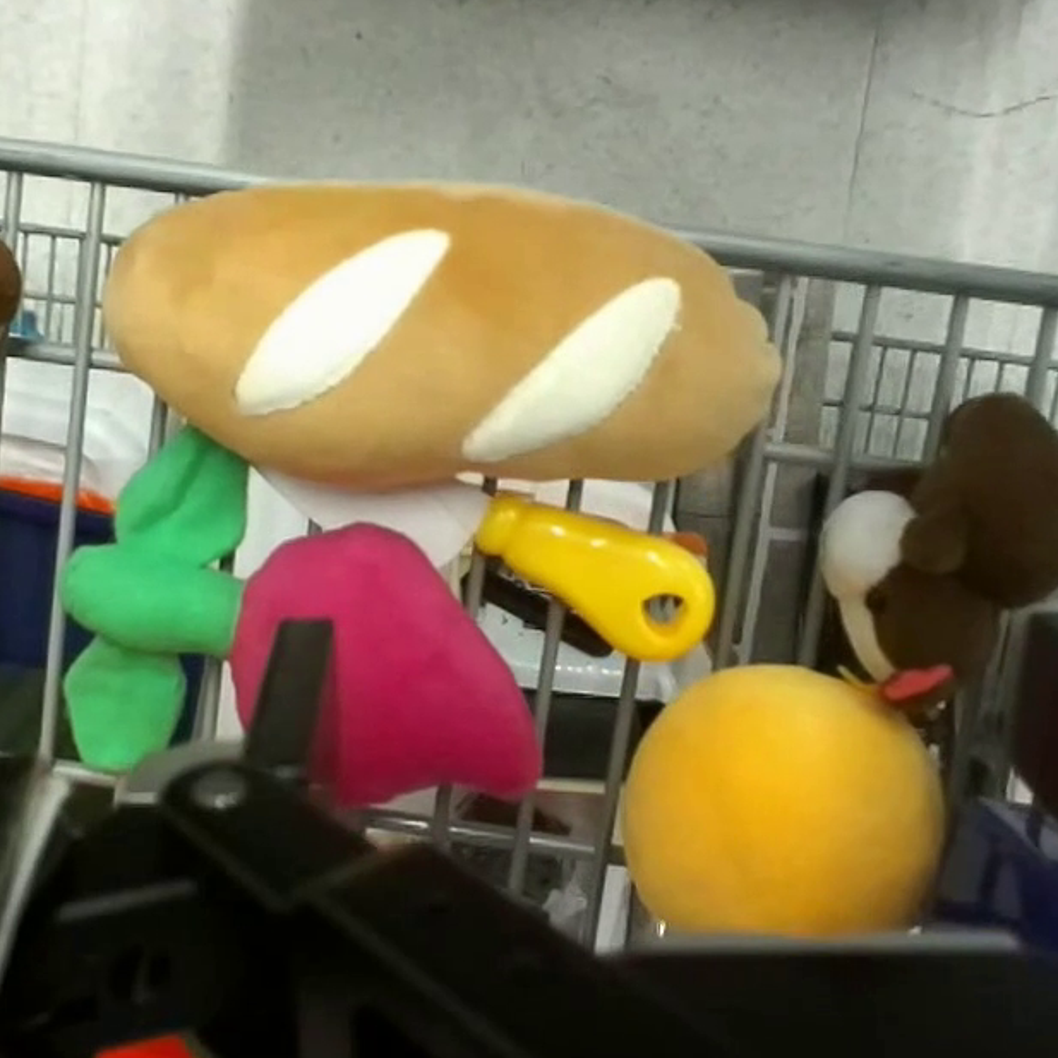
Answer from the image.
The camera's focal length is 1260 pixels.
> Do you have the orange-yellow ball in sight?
Yes.
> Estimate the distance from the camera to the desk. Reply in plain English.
No desk in view, so I can't say.
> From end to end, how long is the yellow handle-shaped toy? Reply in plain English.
Along its longest axis, the yellow handle-shaped toy measures 5.7 centimeters.
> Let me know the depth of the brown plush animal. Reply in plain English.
Looking through the camera, the brown plush animal is about 25.3 centimeters away.
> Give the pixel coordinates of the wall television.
No wall television in view, so I can't say.
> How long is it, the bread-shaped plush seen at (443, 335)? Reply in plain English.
Physically, the bread-shaped plush seen at (443, 335) is about 13.8 centimeters in length.
